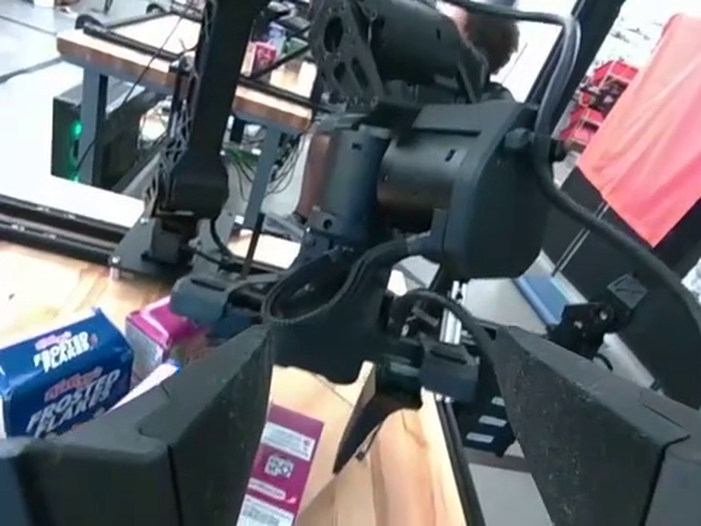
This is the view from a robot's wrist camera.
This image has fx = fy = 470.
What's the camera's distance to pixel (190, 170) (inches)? 20.9 inches
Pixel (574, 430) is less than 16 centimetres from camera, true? yes
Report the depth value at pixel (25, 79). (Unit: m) 3.276 metres
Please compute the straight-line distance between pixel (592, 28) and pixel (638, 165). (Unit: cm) 290.5 centimetres
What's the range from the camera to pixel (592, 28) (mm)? 467 millimetres
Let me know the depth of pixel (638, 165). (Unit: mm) 2905 millimetres
